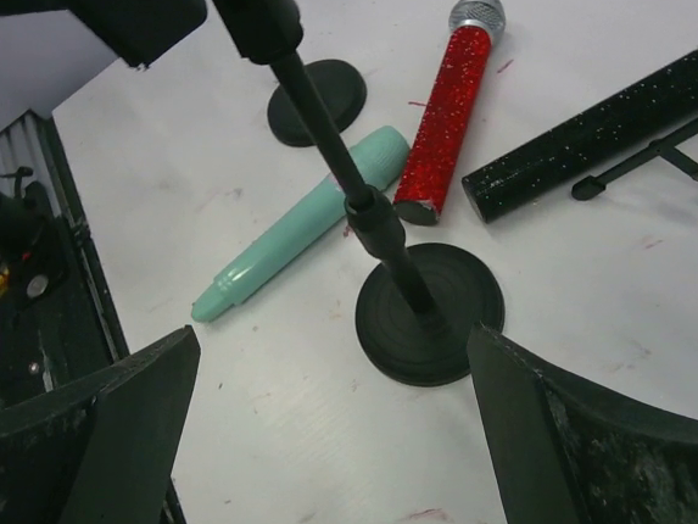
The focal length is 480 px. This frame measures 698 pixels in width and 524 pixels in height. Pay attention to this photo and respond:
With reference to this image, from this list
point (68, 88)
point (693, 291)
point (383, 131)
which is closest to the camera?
point (693, 291)

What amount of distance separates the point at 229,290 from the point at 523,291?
0.767 ft

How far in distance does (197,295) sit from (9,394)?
227 mm

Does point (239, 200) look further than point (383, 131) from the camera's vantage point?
Yes

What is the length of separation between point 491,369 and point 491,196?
244mm

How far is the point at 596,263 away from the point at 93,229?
20.56 inches

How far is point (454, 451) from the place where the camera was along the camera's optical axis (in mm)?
306

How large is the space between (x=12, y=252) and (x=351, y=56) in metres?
0.448

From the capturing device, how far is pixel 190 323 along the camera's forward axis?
1.431 feet

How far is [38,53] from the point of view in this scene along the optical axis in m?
0.715

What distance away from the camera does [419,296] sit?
0.322 metres

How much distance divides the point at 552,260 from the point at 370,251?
157 millimetres

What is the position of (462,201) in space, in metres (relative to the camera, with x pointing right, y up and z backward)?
(0.093, 0.049, -0.393)

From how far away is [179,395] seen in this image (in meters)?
0.132

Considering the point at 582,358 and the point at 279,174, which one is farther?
the point at 279,174

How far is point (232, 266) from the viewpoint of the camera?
16.15 inches

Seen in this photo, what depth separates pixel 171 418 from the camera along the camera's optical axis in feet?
0.411

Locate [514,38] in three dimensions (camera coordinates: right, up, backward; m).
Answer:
(0.158, 0.213, -0.458)

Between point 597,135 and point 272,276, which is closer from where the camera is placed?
point 597,135

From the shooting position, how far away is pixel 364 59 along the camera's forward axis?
52.1 centimetres

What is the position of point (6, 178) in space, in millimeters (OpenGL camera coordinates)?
(-480, 117, -669)

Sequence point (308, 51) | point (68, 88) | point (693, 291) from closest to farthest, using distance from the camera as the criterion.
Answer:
point (693, 291)
point (308, 51)
point (68, 88)

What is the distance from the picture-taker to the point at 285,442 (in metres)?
0.349
